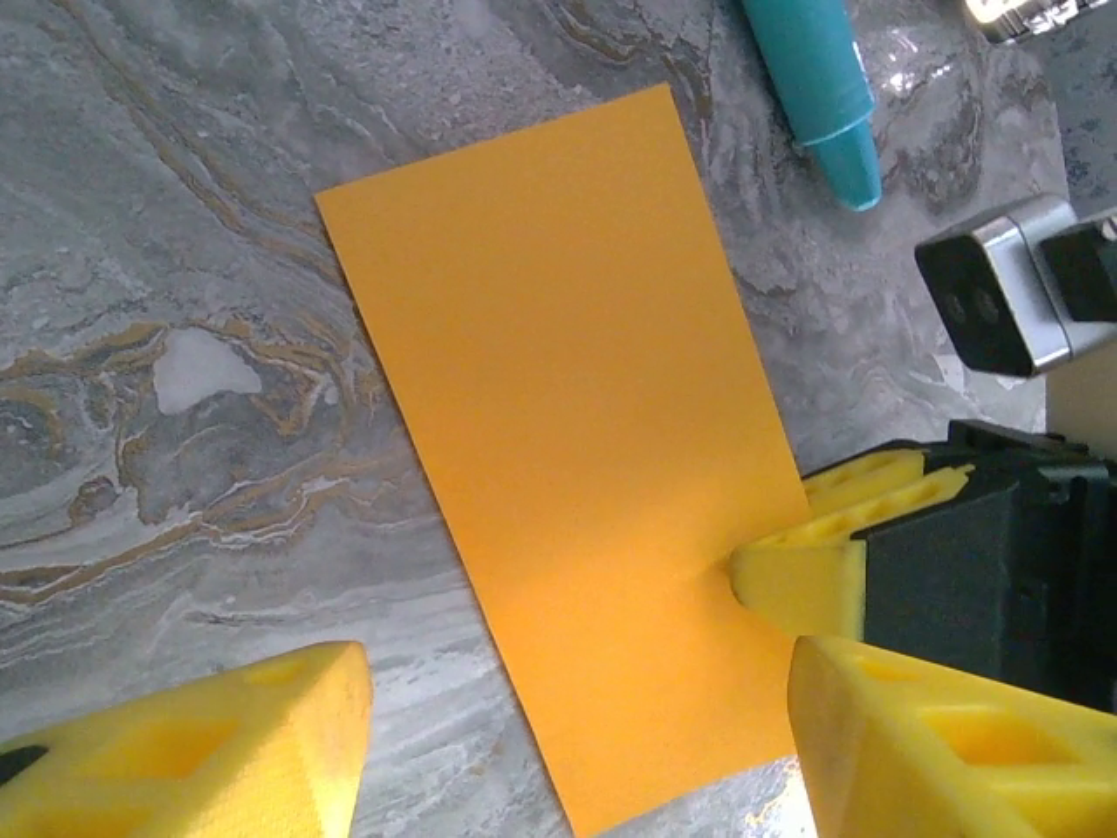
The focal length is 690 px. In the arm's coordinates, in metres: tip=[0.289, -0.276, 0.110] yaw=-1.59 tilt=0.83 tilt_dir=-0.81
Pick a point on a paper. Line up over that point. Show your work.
Paper: at (541, 278)
Going straight down, the gripper lands at: (342, 592)
Offset right in the image ≈ 0.044 m
Offset up in the image ≈ 0.082 m
Image right, in the arm's axes = (cos(yaw), sin(yaw)) = (cos(-1.59), sin(-1.59)) = (-0.019, -1.000)
Image up, in the arm's axes = (-sin(yaw), cos(yaw)) = (1.000, -0.019)
Move = offset right × image right + offset up × image up = 0.044 × (-0.019, -1.000) + 0.082 × (1.000, -0.019) = (0.081, -0.046) m
New position = tip + move = (0.289, -0.276) + (0.081, -0.046) = (0.370, -0.322) m
Distance to move = √(0.081² + (-0.046)²) = 0.093 m
Already lined up (within 0.02 m)? 0.093 ≥ 0.02, so no
